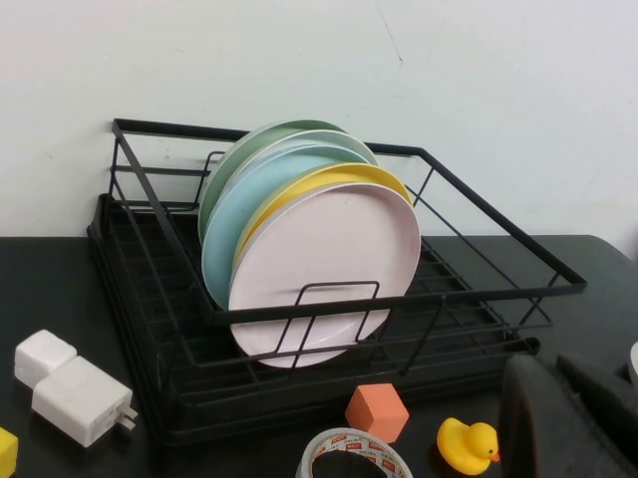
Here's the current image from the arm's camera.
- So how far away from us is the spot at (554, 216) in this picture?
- 111.6 centimetres
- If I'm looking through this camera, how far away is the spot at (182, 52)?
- 62.9 centimetres
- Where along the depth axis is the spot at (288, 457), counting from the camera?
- 50.1 centimetres
